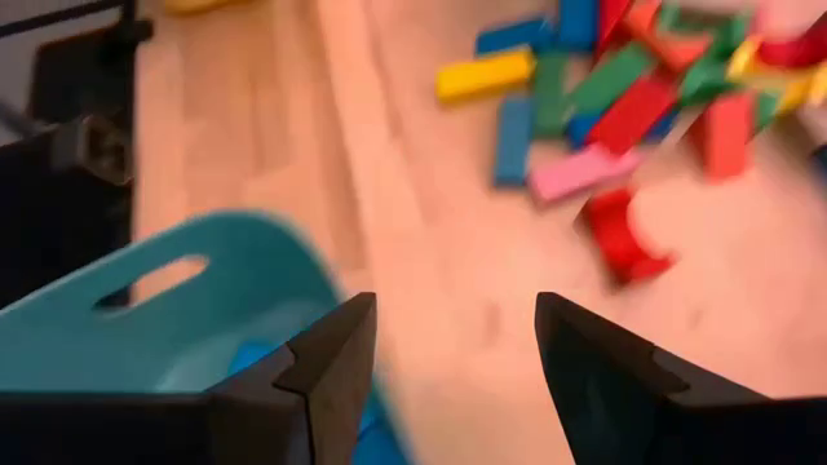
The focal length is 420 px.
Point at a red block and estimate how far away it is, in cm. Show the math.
Pixel: (648, 101)
Opposite edges: (618, 100), (648, 130)
Size in the image = √((648 - 618)² + (130 - 100)²) = 42 px
Actual size ≈ 3.0 cm
Depth = focal length × actual size / size in the image = 420 × 3.0 / 42 = 30.0 cm
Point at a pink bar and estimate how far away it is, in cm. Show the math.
Pixel: (592, 167)
Opposite edges: (530, 188), (633, 151)
Size in the image = √((633 - 530)² + (188 - 151)²) = 109 px
Actual size ≈ 7.8 cm
Depth = focal length × actual size / size in the image = 420 × 7.8 / 109 = 30.1 cm
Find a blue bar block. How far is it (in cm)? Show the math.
Pixel: (518, 105)
Opposite edges: (498, 139), (530, 142)
Size in the image = √((530 - 498)² + (142 - 139)²) = 32 px
Actual size ≈ 2.4 cm
Depth = focal length × actual size / size in the image = 420 × 2.4 / 32 = 31.5 cm
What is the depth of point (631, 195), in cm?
27.3
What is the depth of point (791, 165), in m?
0.29
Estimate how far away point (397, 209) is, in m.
0.32
